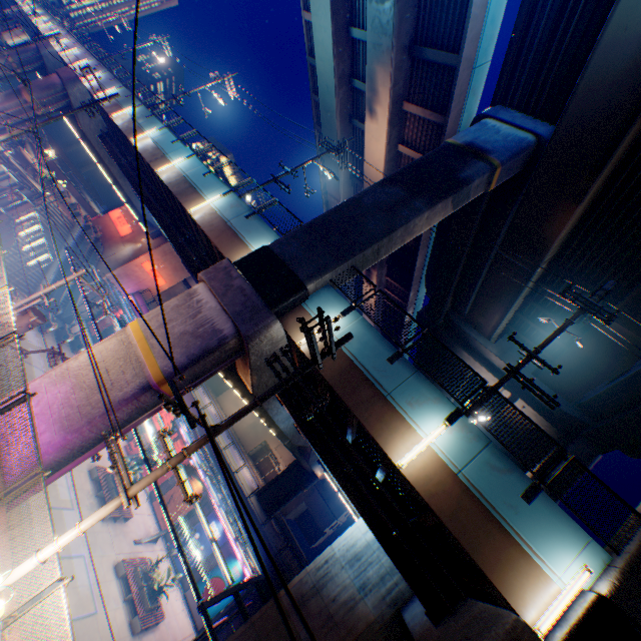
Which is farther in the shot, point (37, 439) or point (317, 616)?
point (317, 616)

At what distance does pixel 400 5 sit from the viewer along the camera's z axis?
53.0ft

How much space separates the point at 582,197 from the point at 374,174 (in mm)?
13619

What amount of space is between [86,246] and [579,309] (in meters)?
46.7

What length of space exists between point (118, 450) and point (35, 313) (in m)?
11.3

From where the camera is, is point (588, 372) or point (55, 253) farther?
point (55, 253)

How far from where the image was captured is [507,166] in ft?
50.1

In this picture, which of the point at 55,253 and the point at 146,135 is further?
the point at 55,253

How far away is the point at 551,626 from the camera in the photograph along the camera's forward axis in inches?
271

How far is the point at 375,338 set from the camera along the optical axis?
11266 mm

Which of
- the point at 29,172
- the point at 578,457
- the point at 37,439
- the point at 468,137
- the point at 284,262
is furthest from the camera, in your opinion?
the point at 29,172

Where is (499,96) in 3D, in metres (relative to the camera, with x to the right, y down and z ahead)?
(9.49, -11.88, 17.02)

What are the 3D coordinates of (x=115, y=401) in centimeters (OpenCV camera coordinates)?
(-658, 259, 1030)

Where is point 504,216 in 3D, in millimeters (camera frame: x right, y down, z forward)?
(10510, -5928, 18328)

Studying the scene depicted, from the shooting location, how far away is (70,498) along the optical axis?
2019cm

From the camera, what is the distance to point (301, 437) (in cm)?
2141

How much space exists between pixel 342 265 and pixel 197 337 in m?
6.00

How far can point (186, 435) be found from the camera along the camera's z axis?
2433 centimetres

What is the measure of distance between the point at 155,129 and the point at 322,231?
1666 cm

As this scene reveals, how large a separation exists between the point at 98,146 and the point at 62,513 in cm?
3104

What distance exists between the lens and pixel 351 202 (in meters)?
14.4

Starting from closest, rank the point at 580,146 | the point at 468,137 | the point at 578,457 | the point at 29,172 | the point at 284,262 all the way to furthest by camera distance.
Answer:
the point at 284,262 < the point at 580,146 < the point at 468,137 < the point at 578,457 < the point at 29,172

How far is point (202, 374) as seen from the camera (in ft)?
37.4
